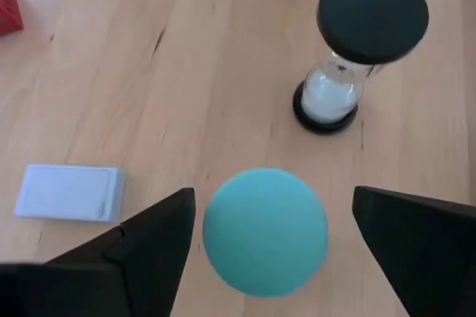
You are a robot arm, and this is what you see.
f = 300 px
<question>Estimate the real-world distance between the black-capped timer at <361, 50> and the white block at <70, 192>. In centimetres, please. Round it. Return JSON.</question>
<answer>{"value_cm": 19}</answer>
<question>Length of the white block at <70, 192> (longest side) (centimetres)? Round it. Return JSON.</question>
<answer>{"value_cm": 6}</answer>
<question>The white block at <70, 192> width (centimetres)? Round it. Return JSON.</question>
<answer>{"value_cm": 3}</answer>
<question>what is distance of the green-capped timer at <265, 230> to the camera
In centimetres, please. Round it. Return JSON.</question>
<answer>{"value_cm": 10}</answer>
